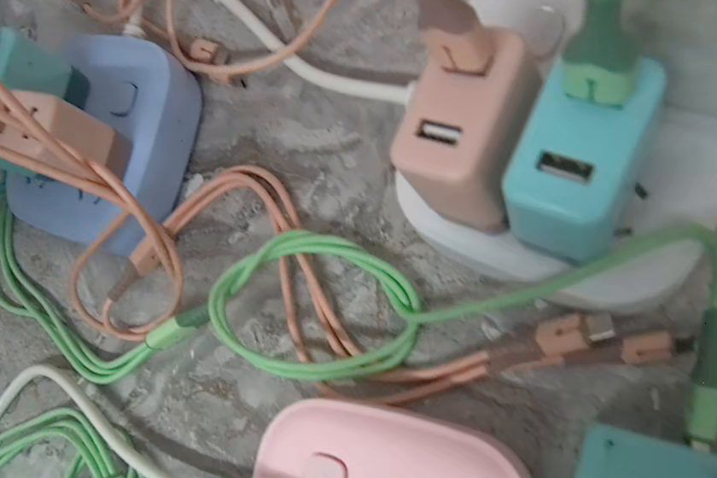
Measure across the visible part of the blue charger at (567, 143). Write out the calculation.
Physical size ≈ 2.7 cm
Edges: (526, 126), (637, 172)
Size in pixels = √((637 - 526)² + (172 - 126)²) = 120 px
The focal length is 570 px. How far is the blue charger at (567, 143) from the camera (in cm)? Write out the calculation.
Depth = focal length · physical size / size in pixels = 570 · 2.7 / 120 = 12.8 cm
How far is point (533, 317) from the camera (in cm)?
20.4
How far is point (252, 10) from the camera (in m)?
0.288
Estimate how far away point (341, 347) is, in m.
0.234
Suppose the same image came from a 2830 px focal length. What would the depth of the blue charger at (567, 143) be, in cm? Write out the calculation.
Depth = focal length · physical size / size in pixels = 2830 · 2.7 / 120 = 63.7 cm
